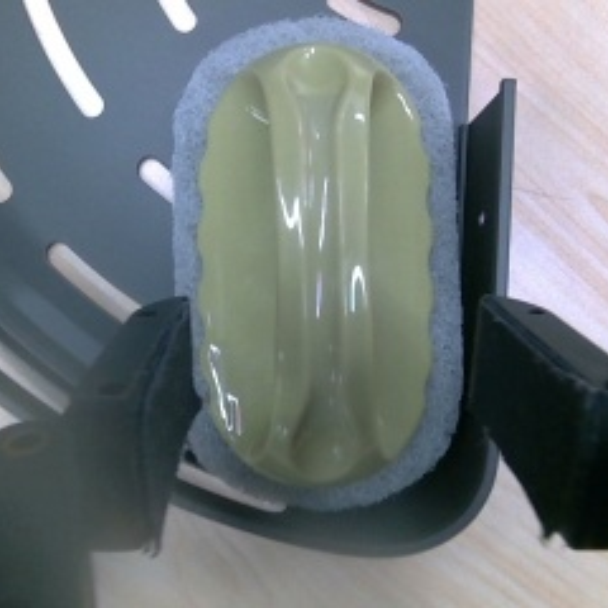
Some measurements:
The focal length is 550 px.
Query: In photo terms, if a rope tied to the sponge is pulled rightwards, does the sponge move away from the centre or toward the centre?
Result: Away from the centre
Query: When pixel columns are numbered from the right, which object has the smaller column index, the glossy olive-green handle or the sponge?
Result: The sponge
